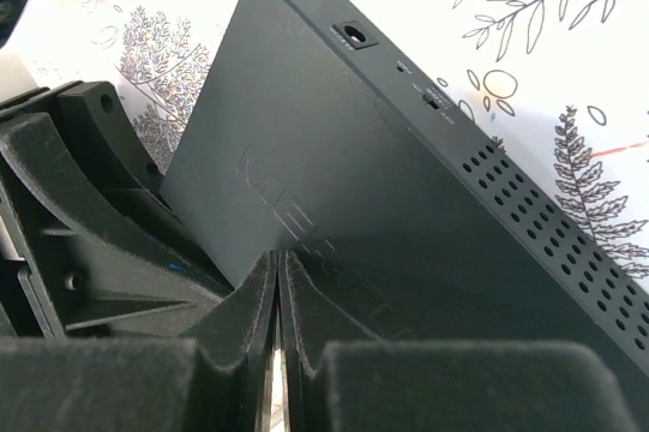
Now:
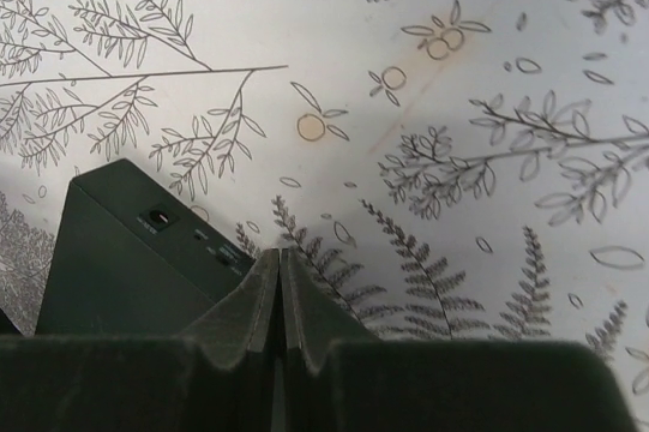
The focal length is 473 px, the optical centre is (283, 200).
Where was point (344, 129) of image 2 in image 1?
out of view
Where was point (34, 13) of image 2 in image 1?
out of view
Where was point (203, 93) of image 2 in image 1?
out of view
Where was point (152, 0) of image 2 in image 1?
out of view
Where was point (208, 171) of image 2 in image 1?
[549, 17]
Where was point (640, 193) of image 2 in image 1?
out of view
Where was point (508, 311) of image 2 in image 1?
out of view
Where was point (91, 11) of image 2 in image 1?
out of view
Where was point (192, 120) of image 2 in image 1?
out of view
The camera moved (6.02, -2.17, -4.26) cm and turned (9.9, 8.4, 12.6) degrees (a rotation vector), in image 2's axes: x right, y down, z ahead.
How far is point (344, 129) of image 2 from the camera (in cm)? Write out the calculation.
Match in image 1: out of view, so can't triangulate
Depth ≈ 13.2 cm
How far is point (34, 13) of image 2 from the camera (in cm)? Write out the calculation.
Match in image 1: out of view, so can't triangulate
Depth ≈ 17.1 cm
